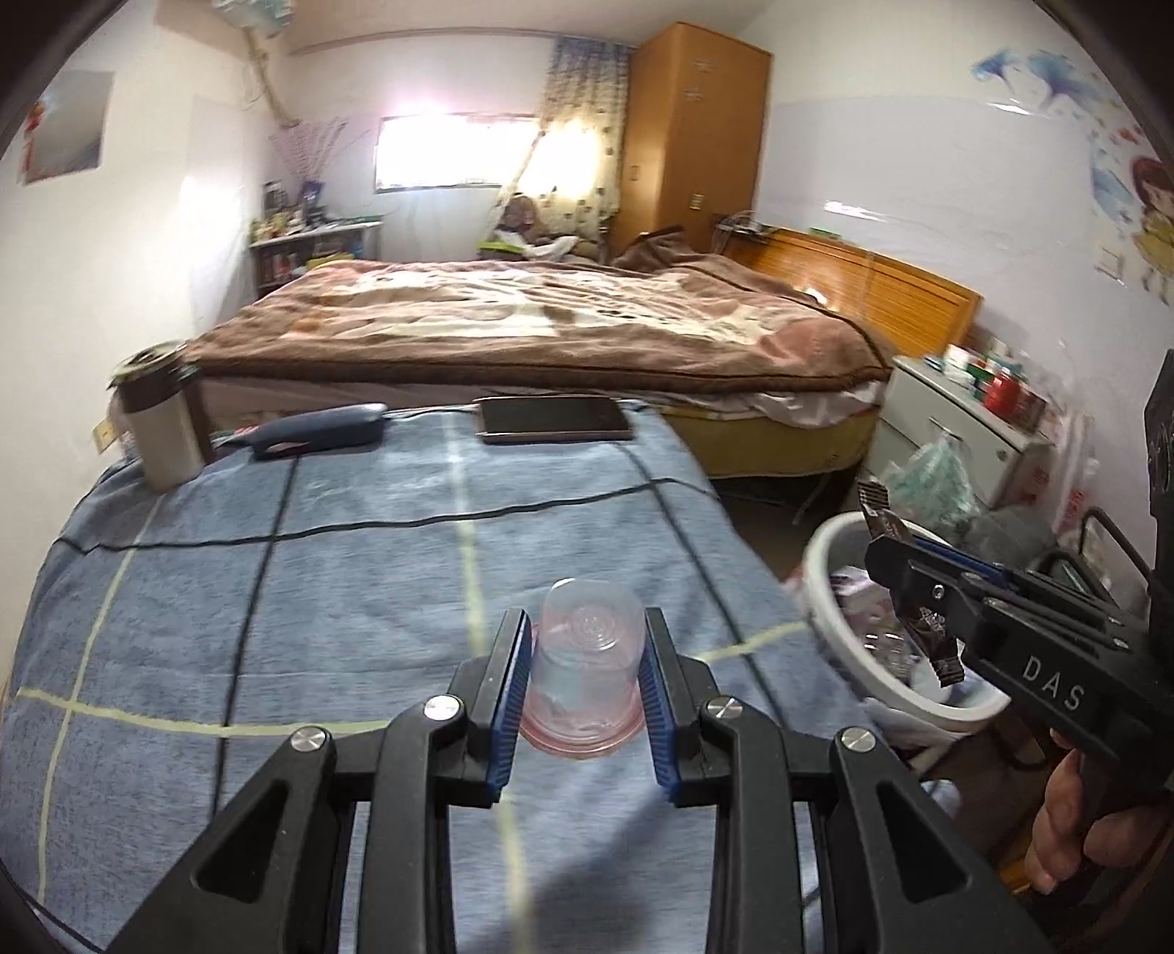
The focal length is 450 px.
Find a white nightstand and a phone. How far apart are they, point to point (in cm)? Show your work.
White nightstand: pixel (923, 405), depth: about 77.1 cm
Phone: pixel (503, 419), depth: about 43.9 cm
Offset across the image: about 84.7 cm
Depth offset = 77.1 - 43.9 = 33.2 cm
Straight-line distance = sqrt(offset across the image^2 + depth offset^2) = sqrt(84.7^2 + 33.2^2) = 91.0 cm
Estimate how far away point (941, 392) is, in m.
0.714
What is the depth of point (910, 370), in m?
0.785
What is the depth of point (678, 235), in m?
1.901
